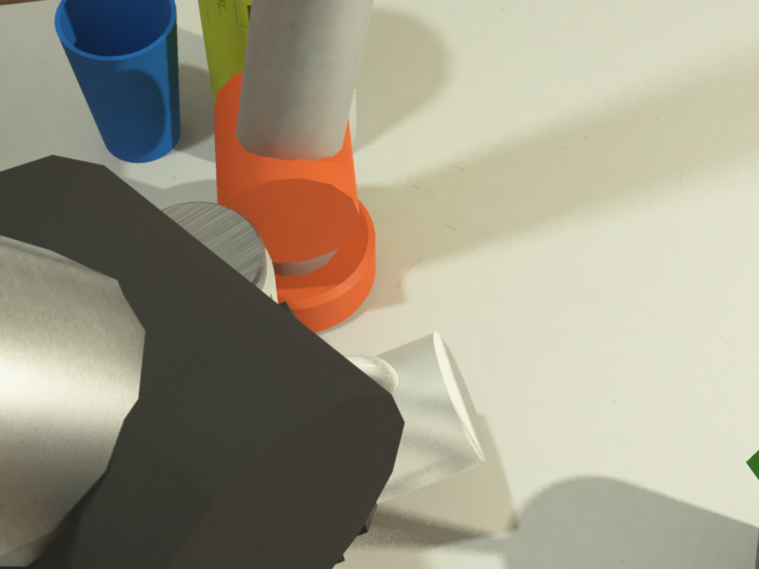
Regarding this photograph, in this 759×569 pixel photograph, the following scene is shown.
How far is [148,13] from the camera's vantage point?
0.85 meters

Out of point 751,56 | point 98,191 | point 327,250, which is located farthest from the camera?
point 751,56

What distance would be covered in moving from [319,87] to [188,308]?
31.5 centimetres

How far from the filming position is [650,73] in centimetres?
92.8

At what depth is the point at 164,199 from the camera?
0.87 metres

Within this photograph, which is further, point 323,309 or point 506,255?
point 506,255

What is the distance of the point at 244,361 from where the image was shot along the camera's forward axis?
36.3 centimetres

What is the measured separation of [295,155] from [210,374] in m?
0.36

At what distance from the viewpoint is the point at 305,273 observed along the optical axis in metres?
0.80

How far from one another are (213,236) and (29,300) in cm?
36.0

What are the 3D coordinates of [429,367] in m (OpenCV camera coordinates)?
(0.023, 0.039, 0.665)

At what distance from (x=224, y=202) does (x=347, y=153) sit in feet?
0.23

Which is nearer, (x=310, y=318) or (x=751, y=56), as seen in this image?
(x=310, y=318)

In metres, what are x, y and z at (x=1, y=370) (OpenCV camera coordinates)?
(-0.084, 0.019, 0.316)

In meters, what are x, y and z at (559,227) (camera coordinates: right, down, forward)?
(0.109, -0.034, 0.858)

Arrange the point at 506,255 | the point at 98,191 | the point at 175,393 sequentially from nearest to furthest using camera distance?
the point at 175,393, the point at 98,191, the point at 506,255

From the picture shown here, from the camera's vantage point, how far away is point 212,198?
873 mm

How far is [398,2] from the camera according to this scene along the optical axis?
96.6 cm

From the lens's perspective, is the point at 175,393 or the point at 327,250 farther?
the point at 327,250

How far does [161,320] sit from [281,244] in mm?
386

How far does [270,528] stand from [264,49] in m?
0.34

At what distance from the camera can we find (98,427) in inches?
13.49

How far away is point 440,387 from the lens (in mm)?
659
